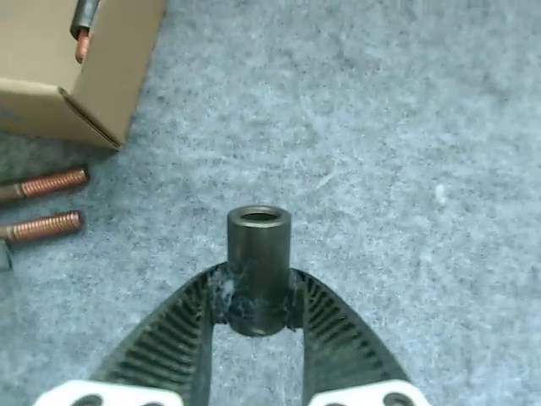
**distance camera the spot at (97, 178)**
Roughly 0.183 m from the viewpoint.

**From this vantage point, how far off is the spot at (92, 140)?**
I'd estimate 0.179 m.

**What is the true 3D distance from the spot at (92, 140) to the spot at (97, 178)?**
Around 0.018 m.

**How far into the scene is the spot at (37, 189), counting from the camera?**
Close to 0.177 m.

